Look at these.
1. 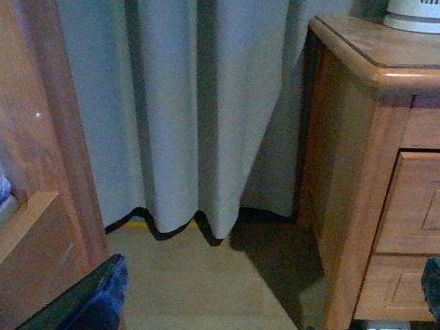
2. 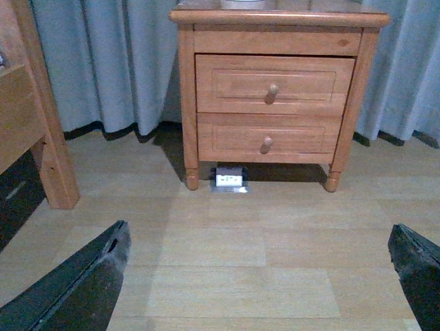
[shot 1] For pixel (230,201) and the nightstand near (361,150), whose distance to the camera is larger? Pixel (230,201)
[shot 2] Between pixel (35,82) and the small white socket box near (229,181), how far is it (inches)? Approx. 21.5 inches
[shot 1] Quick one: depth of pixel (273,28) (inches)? Approx. 28.1 inches
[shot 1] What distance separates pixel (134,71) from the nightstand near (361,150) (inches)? Approx. 19.3 inches
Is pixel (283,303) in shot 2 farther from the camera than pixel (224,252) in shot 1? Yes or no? No
